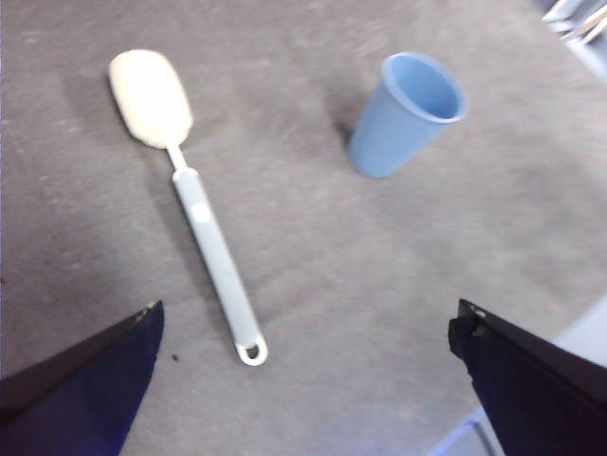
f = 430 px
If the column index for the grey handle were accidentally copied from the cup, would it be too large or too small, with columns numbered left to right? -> too large
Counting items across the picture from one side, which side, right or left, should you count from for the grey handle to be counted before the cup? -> left
